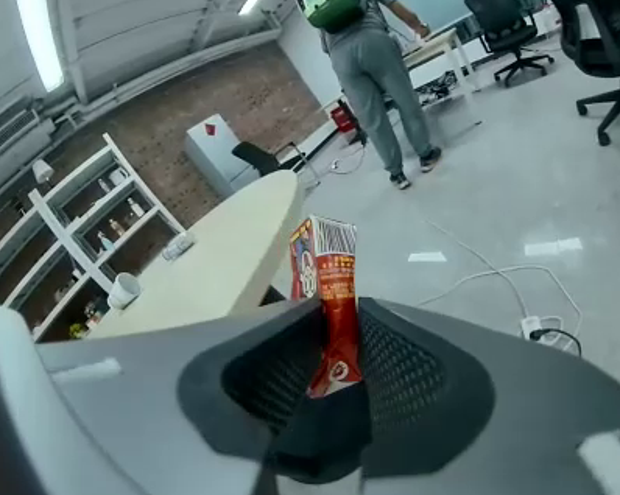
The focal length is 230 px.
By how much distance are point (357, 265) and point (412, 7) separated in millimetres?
4224

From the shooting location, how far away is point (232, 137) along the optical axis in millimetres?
2858

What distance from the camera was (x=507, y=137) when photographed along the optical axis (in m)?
1.091

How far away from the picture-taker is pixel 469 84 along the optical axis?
200.9cm

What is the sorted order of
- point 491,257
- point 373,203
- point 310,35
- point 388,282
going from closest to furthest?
point 491,257 → point 388,282 → point 373,203 → point 310,35

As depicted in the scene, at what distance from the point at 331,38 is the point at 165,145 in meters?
2.837

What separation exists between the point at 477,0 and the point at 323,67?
3266 mm

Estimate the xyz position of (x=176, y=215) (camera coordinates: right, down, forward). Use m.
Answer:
(-1.821, -0.361, 3.061)

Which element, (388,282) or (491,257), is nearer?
(491,257)

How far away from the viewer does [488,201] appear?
0.949 meters

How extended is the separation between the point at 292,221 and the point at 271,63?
4995 mm

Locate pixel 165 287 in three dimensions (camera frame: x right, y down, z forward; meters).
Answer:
(-0.296, 0.092, 0.473)

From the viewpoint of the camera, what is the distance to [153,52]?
2.295 m

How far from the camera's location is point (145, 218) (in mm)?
2294

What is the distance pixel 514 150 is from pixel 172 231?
3.658m

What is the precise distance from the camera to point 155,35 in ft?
6.476

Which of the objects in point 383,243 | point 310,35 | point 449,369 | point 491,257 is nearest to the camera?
point 449,369

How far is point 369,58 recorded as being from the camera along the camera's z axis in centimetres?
100.6

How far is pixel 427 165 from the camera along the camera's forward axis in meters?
1.454

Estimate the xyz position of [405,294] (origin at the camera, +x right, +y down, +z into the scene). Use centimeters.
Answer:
(40.1, 21.6, 97.8)

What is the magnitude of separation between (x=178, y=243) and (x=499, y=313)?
0.979 meters

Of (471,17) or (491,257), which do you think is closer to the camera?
(491,257)

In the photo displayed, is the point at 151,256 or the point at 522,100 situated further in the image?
the point at 151,256
